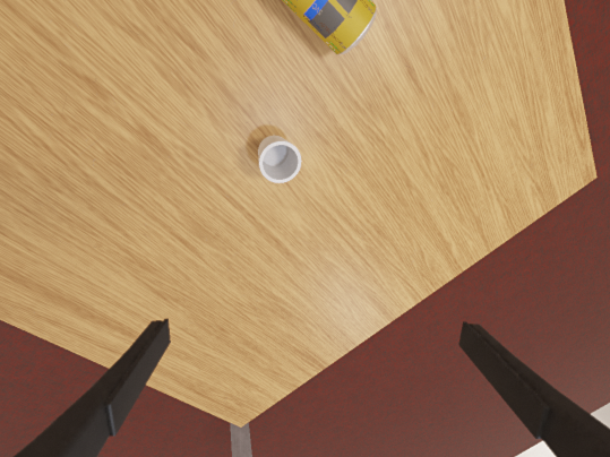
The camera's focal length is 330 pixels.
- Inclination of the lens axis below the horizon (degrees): 57
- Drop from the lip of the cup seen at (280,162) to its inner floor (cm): 3.7
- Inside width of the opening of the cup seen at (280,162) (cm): 3.9
